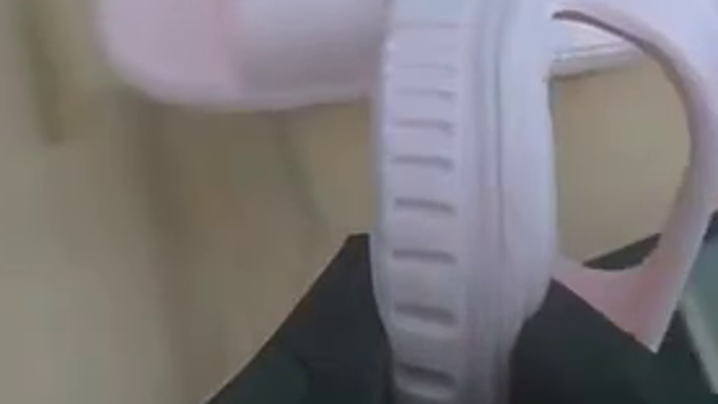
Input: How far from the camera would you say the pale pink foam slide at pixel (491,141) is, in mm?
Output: 89 mm
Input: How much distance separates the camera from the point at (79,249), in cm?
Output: 46.7 cm
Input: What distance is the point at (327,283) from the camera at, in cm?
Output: 8.9 cm
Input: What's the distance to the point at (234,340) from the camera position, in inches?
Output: 18.6 in
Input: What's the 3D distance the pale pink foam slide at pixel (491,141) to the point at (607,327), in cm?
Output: 2.3 cm
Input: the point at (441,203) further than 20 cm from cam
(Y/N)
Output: N
